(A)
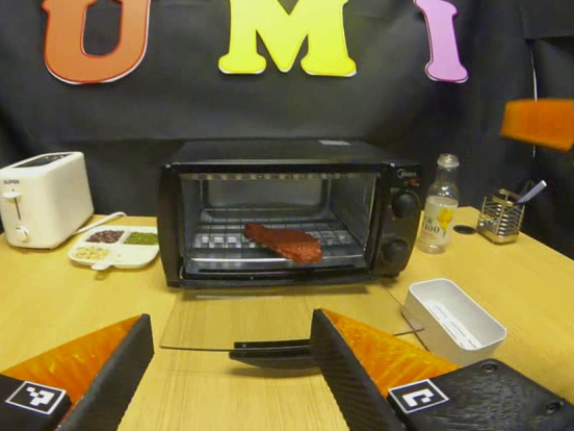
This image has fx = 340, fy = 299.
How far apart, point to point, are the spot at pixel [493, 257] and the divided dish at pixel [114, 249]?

66.7cm

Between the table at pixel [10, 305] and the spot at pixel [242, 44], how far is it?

76.2cm

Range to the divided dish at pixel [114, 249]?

49.1cm

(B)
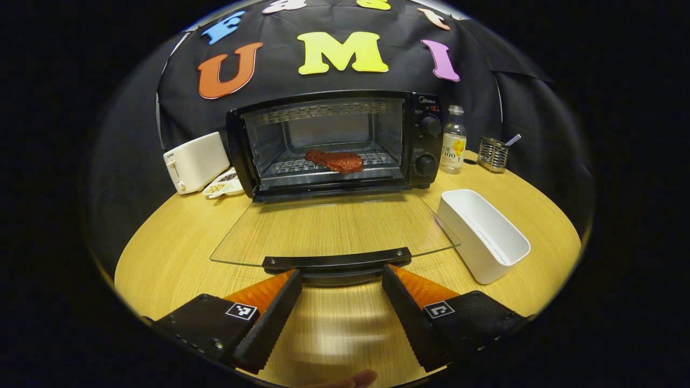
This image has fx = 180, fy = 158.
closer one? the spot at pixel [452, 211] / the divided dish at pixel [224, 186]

the spot at pixel [452, 211]

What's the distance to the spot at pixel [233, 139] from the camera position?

21.4cm

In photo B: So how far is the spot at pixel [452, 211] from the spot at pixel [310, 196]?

22.3cm

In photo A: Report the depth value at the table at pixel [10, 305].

31.4cm

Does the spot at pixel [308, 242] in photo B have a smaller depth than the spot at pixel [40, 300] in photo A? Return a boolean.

true

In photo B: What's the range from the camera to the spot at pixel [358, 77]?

48.5cm

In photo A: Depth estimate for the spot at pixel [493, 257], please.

53.2cm

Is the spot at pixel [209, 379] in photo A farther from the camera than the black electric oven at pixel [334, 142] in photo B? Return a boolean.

false

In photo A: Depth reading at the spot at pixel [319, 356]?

14.0cm

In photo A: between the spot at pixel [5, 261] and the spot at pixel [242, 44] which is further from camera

the spot at pixel [242, 44]

